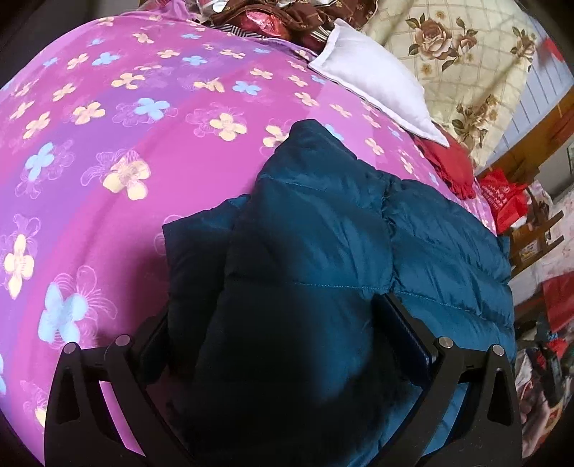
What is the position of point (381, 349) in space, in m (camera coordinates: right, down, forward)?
(0.044, 0.052, 0.084)

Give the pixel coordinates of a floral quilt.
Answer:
(466,54)

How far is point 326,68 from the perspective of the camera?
395 millimetres

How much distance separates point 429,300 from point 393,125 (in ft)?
1.548

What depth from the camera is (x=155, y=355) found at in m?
0.066

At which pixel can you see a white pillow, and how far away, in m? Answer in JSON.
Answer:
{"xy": [373, 75], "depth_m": 0.423}

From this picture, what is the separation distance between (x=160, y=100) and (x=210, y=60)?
148 millimetres

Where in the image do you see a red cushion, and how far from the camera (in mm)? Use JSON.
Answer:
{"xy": [448, 162], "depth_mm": 454}

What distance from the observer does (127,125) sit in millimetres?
140

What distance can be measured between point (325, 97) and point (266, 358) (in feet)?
1.288

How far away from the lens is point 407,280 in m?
0.110

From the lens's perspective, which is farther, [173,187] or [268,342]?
[173,187]

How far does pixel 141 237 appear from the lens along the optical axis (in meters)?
0.114

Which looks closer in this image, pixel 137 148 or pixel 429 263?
pixel 429 263

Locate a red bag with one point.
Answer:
[502, 194]

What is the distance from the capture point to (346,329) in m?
0.083

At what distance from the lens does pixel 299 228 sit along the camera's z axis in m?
0.097

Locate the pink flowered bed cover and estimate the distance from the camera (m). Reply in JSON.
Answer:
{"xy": [108, 126], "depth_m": 0.131}

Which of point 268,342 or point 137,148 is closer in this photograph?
point 268,342

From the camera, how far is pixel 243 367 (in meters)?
0.063

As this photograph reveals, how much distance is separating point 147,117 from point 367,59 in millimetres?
580

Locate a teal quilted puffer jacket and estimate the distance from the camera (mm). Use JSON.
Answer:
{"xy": [323, 230], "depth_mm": 102}

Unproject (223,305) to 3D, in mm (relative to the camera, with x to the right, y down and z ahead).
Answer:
(-23, 27, 79)
